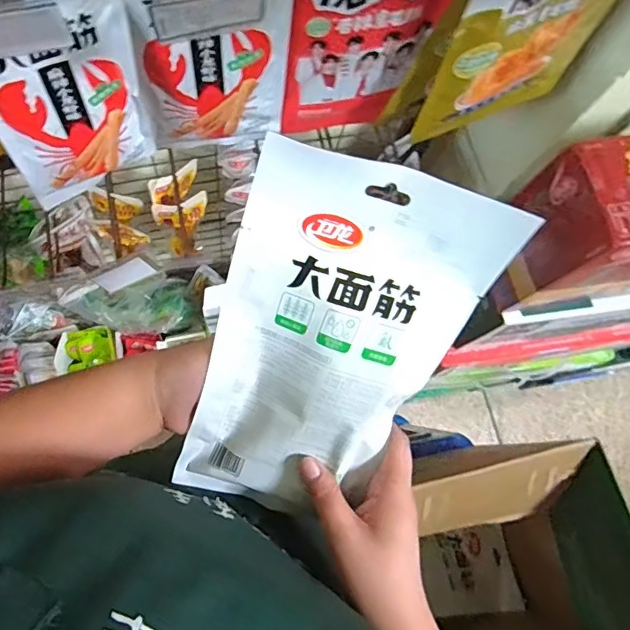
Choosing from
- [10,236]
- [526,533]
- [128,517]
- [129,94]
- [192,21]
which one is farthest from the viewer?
[526,533]

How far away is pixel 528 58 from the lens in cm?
51.2

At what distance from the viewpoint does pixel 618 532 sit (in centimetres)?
61.4

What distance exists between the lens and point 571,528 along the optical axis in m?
0.66

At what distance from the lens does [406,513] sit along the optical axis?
348 millimetres

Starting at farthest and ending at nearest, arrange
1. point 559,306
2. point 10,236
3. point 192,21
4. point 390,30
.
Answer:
point 559,306
point 10,236
point 390,30
point 192,21

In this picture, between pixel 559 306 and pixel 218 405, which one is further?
pixel 559 306

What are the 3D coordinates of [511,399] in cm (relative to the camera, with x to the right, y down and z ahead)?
(49.5, 22.2, 149.8)

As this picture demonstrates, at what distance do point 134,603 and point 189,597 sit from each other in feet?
0.08

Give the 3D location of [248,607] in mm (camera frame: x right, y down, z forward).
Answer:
(-33, 133, 233)

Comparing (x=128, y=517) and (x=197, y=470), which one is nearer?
(x=128, y=517)

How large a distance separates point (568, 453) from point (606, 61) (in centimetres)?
42.0

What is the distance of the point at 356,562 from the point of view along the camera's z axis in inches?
13.06

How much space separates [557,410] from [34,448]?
4.669 feet

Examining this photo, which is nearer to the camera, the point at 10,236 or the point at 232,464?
the point at 232,464

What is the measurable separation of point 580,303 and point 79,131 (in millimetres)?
615

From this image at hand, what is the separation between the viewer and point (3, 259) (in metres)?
0.58

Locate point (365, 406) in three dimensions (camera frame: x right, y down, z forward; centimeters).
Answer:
(2.7, 5.6, 33.0)

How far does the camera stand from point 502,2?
41.8 centimetres

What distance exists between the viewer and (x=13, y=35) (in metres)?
0.25

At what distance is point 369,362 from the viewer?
319mm

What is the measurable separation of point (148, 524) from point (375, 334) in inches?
6.44

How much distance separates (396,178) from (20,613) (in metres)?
0.26
